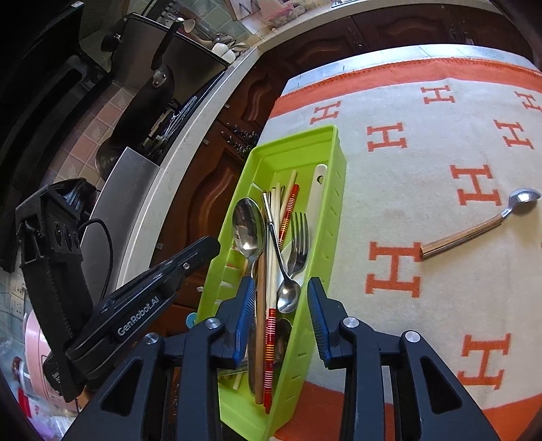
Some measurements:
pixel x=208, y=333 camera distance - 7.1 cm
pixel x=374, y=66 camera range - 26.7 cm
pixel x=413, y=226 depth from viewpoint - 15.3 cm
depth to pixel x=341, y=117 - 25.7 cm
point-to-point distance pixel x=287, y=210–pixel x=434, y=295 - 17.1 cm
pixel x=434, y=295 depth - 12.1 cm
